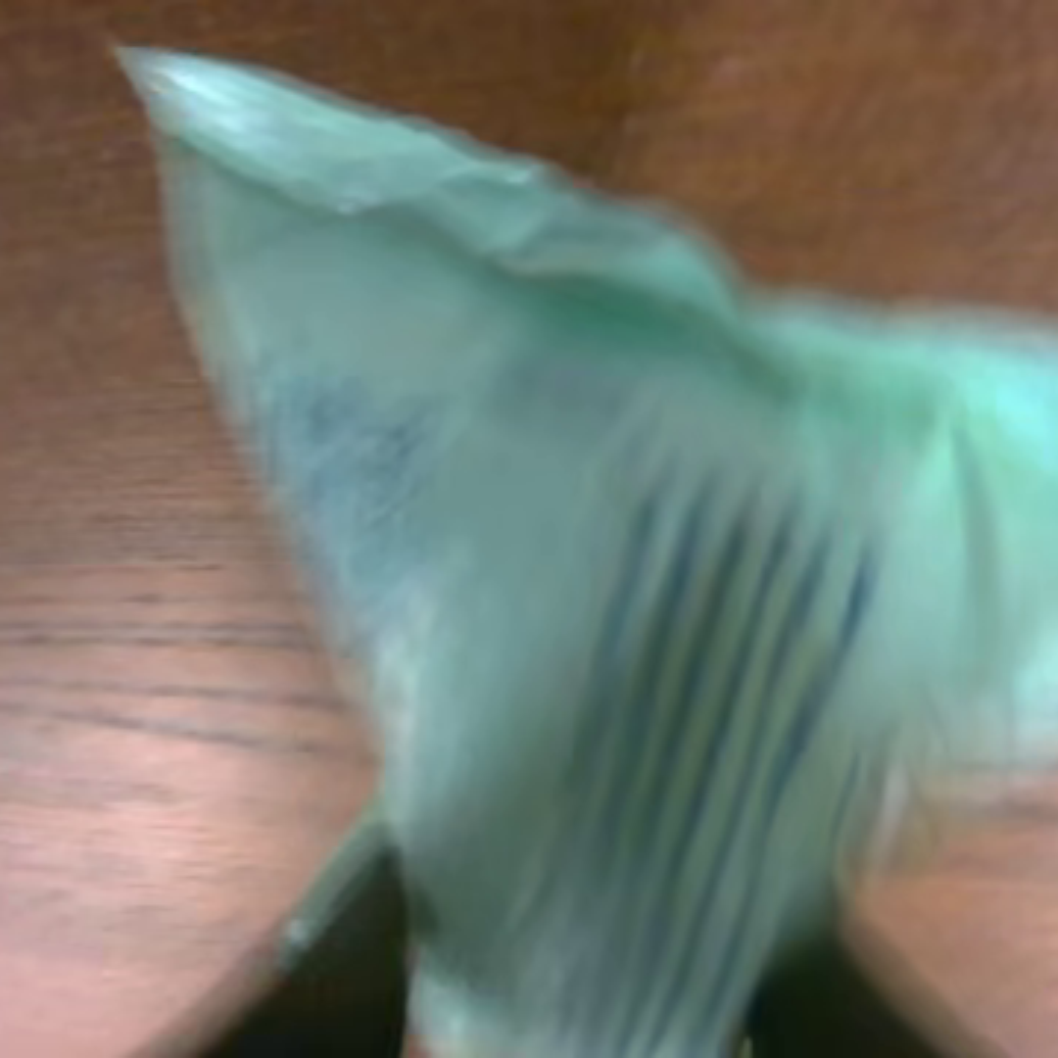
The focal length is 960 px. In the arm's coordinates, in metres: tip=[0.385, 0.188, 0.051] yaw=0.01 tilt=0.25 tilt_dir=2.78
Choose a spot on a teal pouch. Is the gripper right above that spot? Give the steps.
Teal pouch: pixel (765, 553)
Going straight down, the gripper lands at: (653, 624)
Gap right in the picture ≈ 0.016 m
Gap up in the picture ≈ 0.014 m
Picture right, in the arm's axes = (cos(yaw), sin(yaw)) = (cos(0.01), sin(0.01)) = (1.000, 0.010)
Picture up, in the arm's axes = (-sin(yaw), cos(yaw)) = (-0.010, 1.000)
Move = gap right × picture right + gap up × picture up = 0.016 × (1.000, 0.010) + 0.014 × (-0.010, 1.000) = (0.016, 0.014) m
Target = tip + move = (0.385, 0.188) + (0.016, 0.014) = (0.401, 0.202) m
Length of the move = √(0.016² + 0.014²) = 0.021 m
Lined up (within 0.02 m)? 0.021 ≥ 0.02, so no
